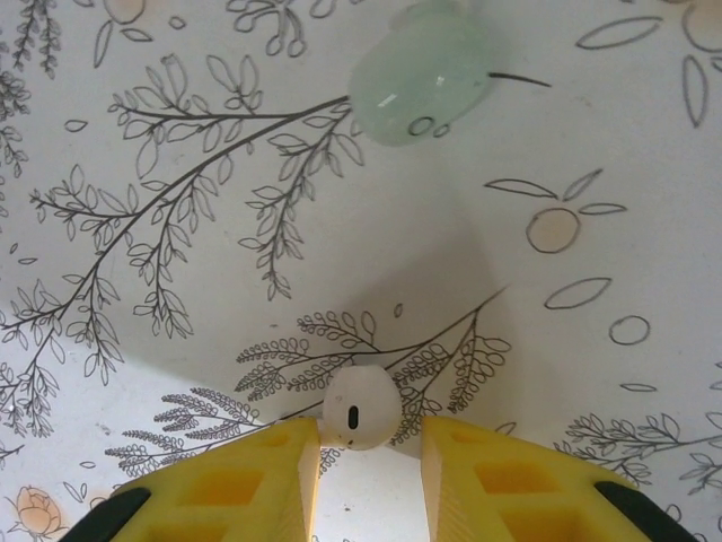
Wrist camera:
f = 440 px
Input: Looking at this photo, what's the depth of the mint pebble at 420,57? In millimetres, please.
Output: 68
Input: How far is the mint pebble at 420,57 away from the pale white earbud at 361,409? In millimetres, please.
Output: 63
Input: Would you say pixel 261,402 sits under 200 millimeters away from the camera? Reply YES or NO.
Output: YES
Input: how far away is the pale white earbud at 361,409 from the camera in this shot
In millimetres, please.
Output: 86
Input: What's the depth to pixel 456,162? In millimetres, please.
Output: 76
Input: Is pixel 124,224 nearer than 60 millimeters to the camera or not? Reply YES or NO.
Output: NO
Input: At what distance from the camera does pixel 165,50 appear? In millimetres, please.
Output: 83
